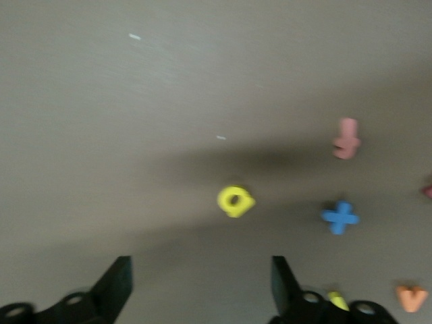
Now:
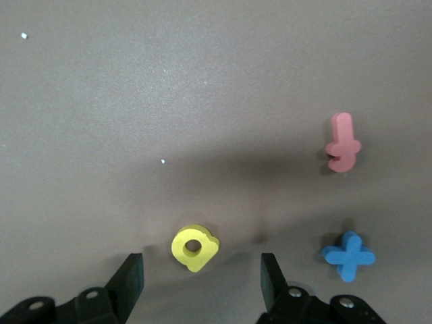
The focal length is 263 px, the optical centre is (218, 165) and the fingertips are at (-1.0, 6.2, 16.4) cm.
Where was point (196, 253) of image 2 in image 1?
[237, 204]
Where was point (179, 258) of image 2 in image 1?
[222, 206]
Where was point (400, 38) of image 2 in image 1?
[395, 64]
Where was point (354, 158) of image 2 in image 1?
[354, 150]
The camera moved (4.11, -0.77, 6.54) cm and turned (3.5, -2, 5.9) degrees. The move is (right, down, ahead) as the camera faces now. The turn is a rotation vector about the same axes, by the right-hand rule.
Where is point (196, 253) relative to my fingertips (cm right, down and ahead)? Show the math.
In image 1: (237, 204)
Lens distortion: small
Without the rotation = (237, 204) rotated by (-3.5, 2, -5.9) degrees = (251, 218)
Disparity in x = 251 - 196 = 55 px
Pixels from centre = 251 - 218 = 33 px
Depth = (focal length × move right - pixels from centre × move ahead) / disparity = (263 × 4.11 - 33 × 6.54) / 55 = (1080.93 - 215.82) / 55 = 865.11 / 55 = 15.7 cm
Right of the camera = (x - centre x) × depth / focal length = (196 - 218) × 15.7 / 263 = -1.3 cm
Down from the camera = (y - centre y) × depth / focal length = (253 - 165) × 15.7 / 263 = 5.3 cm
From the fingertips = (right, down, depth) - fingertips = (-1.3, 5.3, 15.7) - (-1.0, 6.2, 16.4) = (-0.3, -0.9, -0.7) cm
Would closing now pinch that exact spot? yes
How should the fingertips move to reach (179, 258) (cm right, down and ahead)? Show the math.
In image 1: (222, 206)
Lens distortion: small
Without the rotation = (222, 206) rotated by (-3.5, 2, -5.9) degrees = (236, 222)
Disparity in x = 236 - 179 = 57 px
Pixels from centre = 236 - 218 = 18 px
Depth = (focal length × move right - pixels from centre × move ahead) / disparity = (263 × 4.11 - 18 × 6.54) / 57 = (1080.93 - 117.72) / 57 = 963.21 / 57 = 16.9 cm
Right of the camera = (x - centre x) × depth / focal length = (179 - 218) × 16.9 / 263 = -2.5 cm
Down from the camera = (y - centre y) × depth / focal length = (258 - 165) × 16.9 / 263 = 6.0 cm
From the fingertips = (right, down, depth) - fingertips = (-2.5, 6.0, 16.9) - (-1.0, 6.2, 16.4) = (-1.5, -0.2, 0.5) cm
Would closing now pinch that exact spot? yes
